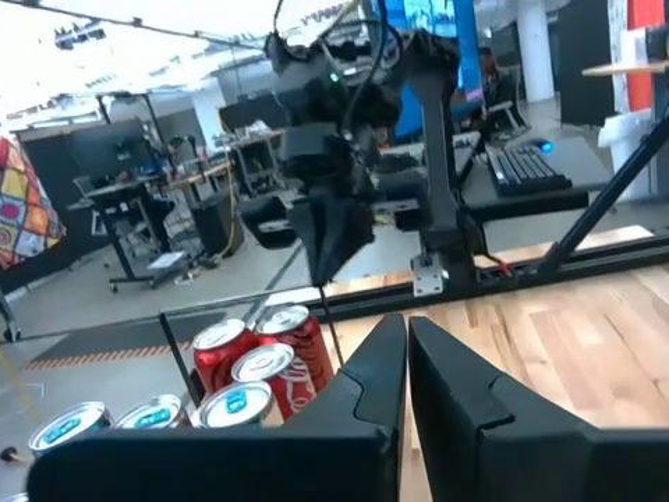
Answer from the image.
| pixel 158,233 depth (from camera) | 4.6 m |
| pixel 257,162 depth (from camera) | 5.5 m |
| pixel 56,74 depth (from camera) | 4.8 m |
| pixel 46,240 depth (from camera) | 5.3 m |
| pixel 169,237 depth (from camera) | 4.8 m |
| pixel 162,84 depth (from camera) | 5.0 m |
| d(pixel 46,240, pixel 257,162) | 2.5 m |
